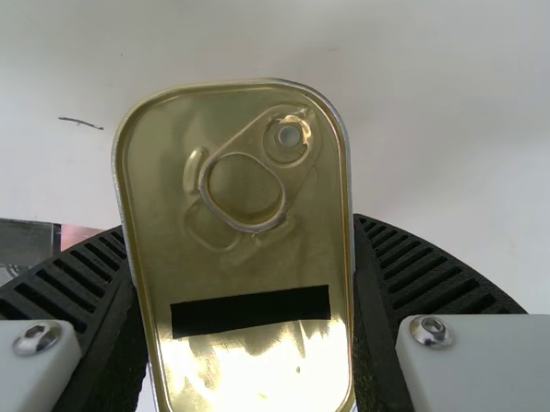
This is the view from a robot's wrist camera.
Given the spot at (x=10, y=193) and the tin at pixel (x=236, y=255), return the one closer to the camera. tin at pixel (x=236, y=255)
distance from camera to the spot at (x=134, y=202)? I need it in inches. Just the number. 3.3
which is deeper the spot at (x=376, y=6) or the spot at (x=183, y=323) spot at (x=376, y=6)
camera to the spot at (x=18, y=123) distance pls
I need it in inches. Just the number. 7.5
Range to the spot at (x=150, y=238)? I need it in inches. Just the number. 3.3
